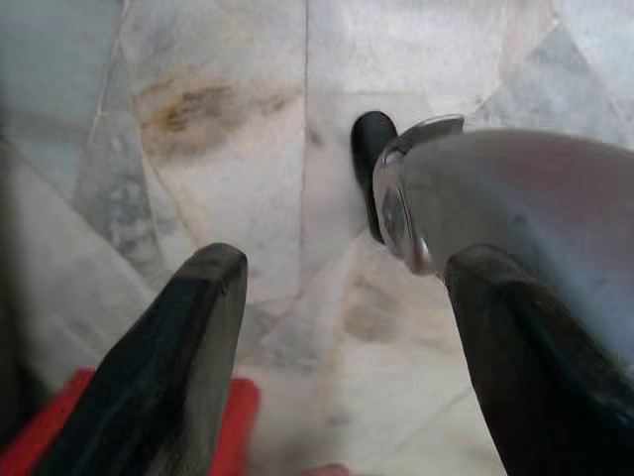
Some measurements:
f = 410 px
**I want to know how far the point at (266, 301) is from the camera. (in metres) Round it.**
0.64

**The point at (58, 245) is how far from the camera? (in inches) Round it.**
25

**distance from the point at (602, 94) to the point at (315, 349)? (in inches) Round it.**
22

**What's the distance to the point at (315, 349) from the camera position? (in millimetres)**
661

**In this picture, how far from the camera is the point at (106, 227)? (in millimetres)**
629

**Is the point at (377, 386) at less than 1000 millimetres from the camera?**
Yes.

